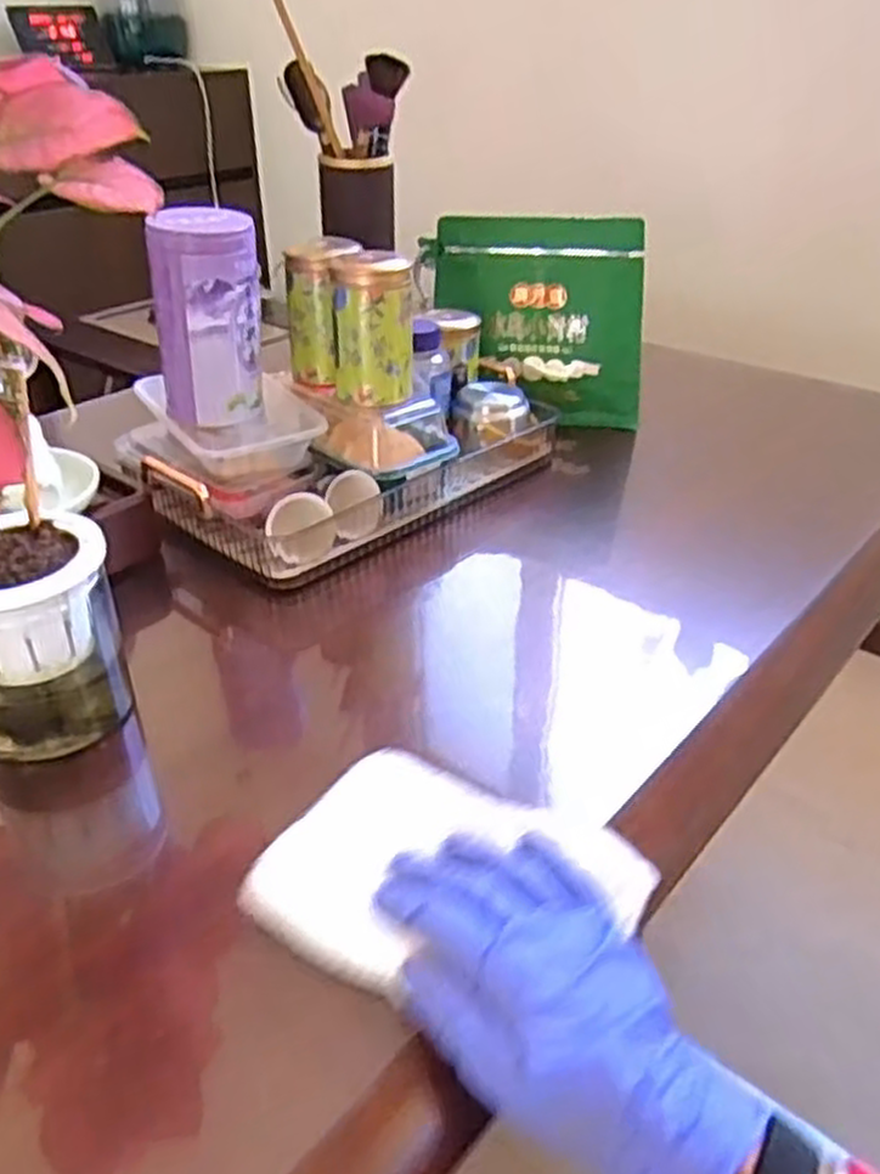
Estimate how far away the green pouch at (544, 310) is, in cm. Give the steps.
Opposite edges: (417, 260), (645, 260)
True size ≈ 24.5 cm
Size in pixels = 645 - 417 = 228 px
Focal length ≈ 900 px
Distance = focal length × true size / size in pixels = 900 × 24.5 / 228 = 96.7 cm
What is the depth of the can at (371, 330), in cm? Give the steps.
Opposite edges: (372, 251), (371, 408)
True size ≈ 13.0 cm
Size in pixels = √((372 - 371)² + (408 - 251)²) = 157 px
Distance = focal length × true size / size in pixels = 900 × 13.0 / 157 = 74.5 cm
